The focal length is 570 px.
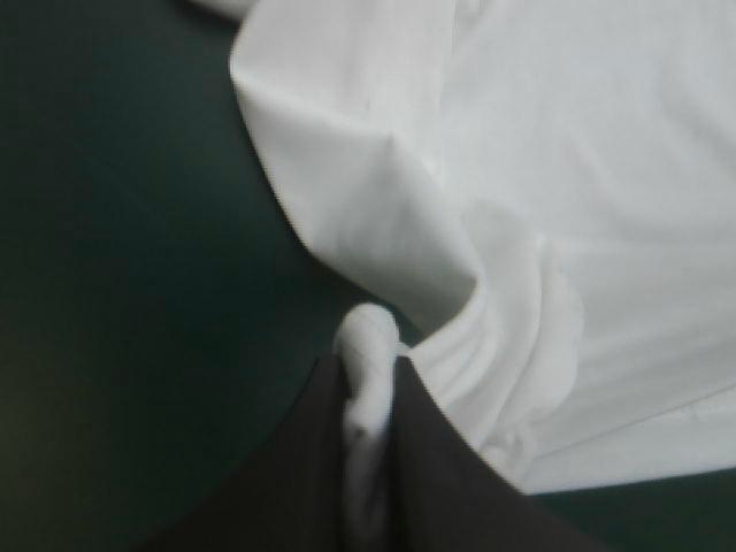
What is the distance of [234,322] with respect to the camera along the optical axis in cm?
22.7

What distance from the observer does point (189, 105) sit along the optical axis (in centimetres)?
22.0

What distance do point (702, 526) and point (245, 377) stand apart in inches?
8.98

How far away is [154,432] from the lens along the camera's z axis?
0.22 meters

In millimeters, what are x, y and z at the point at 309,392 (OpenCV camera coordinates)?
(-9, 25, 98)

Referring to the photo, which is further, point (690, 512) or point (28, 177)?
point (690, 512)

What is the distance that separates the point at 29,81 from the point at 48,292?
7.8cm

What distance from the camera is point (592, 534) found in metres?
0.26

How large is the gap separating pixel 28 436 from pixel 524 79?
256 mm

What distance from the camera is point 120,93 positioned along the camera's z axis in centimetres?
21.5

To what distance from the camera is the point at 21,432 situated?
0.702ft

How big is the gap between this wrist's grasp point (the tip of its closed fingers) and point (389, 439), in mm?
28

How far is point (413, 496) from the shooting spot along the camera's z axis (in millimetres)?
70

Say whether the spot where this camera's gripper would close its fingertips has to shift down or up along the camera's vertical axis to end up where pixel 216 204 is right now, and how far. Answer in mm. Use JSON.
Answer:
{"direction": "up", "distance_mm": 49}

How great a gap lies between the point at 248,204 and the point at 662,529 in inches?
9.54

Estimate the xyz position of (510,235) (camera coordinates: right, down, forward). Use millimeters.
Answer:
(65, -5, 251)

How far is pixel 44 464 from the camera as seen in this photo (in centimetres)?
21.6

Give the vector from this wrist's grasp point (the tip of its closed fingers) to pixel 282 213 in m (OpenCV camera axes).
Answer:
(-0.034, -0.045, 0.110)

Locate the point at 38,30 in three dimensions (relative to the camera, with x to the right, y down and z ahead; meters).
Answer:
(-0.118, -0.079, 0.209)

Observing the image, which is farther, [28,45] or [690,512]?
[690,512]

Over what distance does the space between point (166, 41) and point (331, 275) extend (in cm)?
11.0

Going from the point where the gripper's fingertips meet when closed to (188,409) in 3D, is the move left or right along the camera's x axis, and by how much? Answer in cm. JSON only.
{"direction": "left", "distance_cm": 7.1}

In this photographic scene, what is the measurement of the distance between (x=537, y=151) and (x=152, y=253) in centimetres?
17.4

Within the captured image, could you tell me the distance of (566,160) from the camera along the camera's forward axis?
0.872 feet
